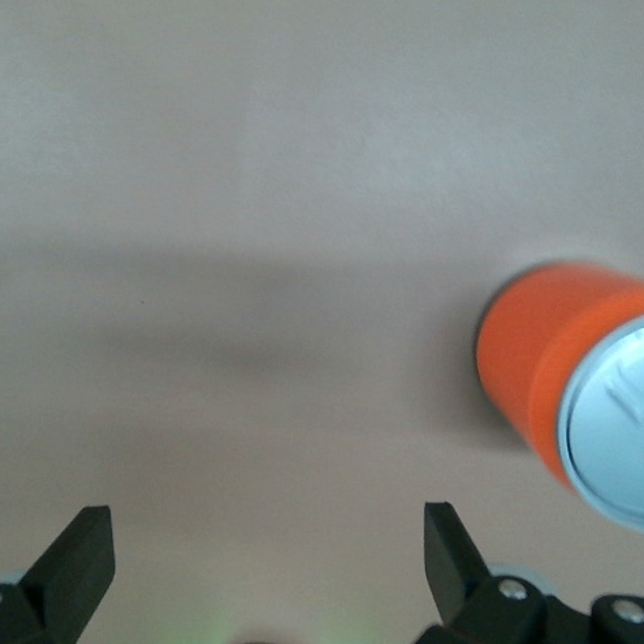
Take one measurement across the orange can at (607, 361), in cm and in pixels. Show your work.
Actual size ≈ 20.3 cm
Endpoints: (607, 268), (607, 516)
Size in the image = 516 − 268 = 248 px
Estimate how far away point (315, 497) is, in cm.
62.4
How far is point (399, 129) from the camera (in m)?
0.526
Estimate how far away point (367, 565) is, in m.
0.639
